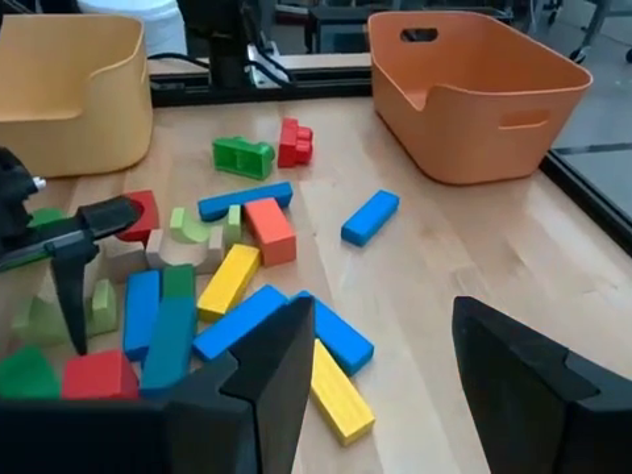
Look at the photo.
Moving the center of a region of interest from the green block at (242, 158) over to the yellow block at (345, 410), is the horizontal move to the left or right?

right

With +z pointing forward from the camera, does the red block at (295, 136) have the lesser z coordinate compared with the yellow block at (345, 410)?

no

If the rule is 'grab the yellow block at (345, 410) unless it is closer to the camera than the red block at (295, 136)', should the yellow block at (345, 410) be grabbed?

no

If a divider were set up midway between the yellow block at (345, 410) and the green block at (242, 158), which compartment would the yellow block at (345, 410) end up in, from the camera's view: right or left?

right

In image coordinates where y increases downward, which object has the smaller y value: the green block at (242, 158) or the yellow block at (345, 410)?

the green block

